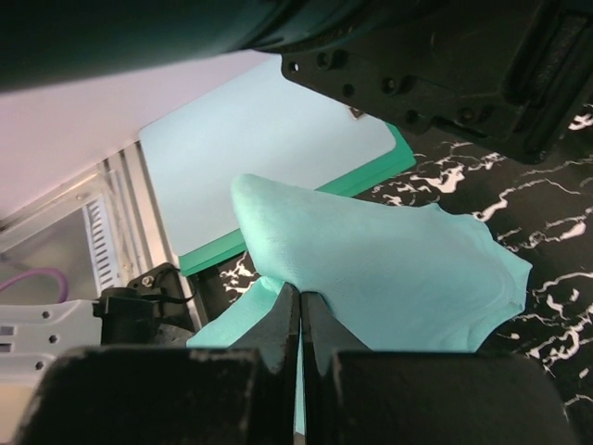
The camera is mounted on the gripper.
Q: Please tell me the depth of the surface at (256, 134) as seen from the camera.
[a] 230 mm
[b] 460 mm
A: [b] 460 mm
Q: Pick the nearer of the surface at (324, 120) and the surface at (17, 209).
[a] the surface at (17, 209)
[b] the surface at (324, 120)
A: [b] the surface at (324, 120)
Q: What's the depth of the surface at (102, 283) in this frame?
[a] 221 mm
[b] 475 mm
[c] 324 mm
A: [b] 475 mm
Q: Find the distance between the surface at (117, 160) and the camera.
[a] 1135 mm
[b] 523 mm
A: [b] 523 mm
